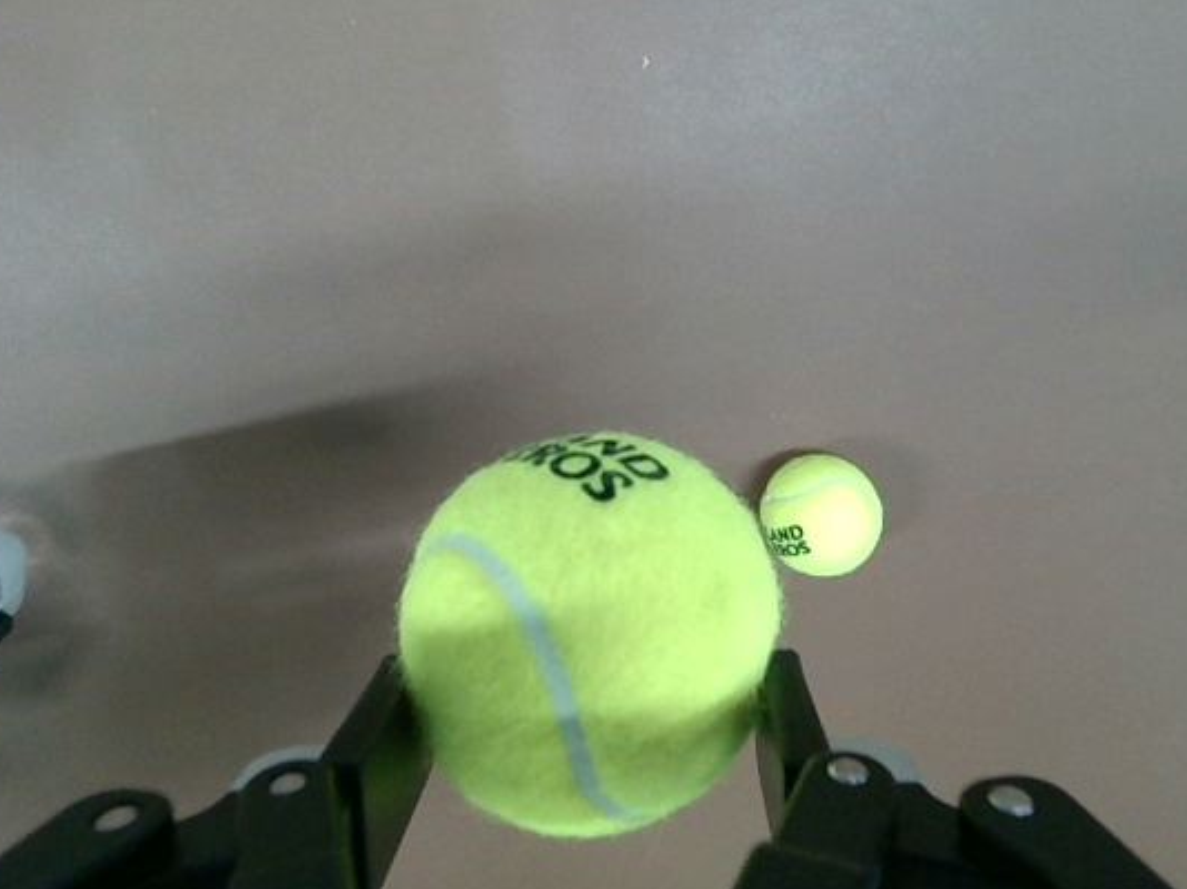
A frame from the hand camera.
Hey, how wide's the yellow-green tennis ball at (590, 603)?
Approximately 6.3 centimetres
